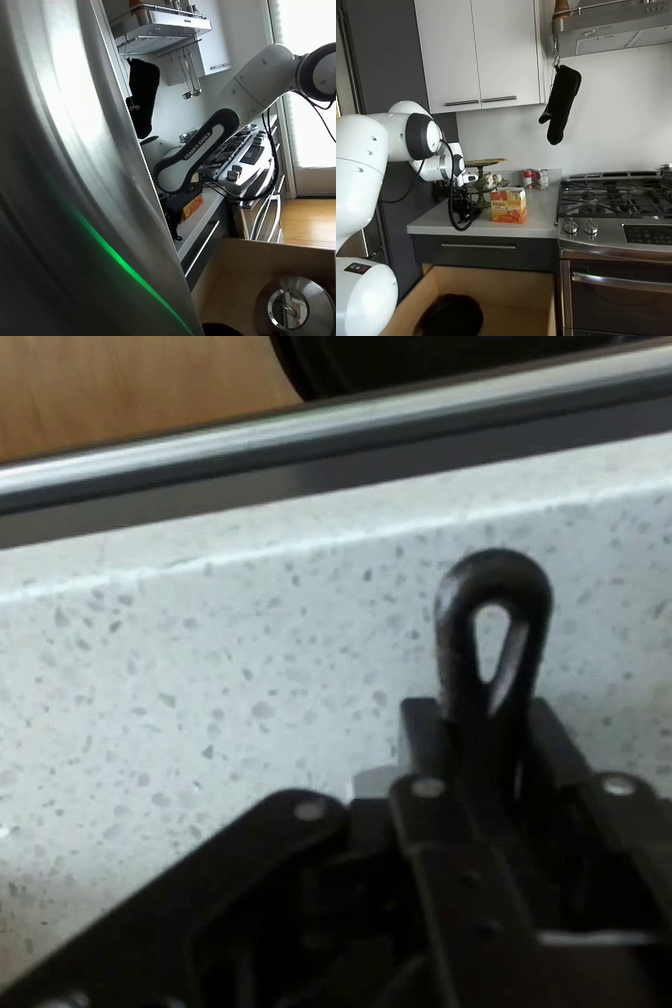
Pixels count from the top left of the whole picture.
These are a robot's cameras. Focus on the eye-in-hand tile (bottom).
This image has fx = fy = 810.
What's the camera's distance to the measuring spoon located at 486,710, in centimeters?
~15.2 cm.
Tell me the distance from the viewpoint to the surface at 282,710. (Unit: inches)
~6.9 in.
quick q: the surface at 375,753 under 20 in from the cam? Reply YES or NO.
YES.
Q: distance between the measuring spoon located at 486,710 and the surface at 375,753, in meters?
~0.035 m.
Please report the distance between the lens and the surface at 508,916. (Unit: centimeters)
~9.2 cm.
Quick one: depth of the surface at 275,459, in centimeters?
~22.9 cm.
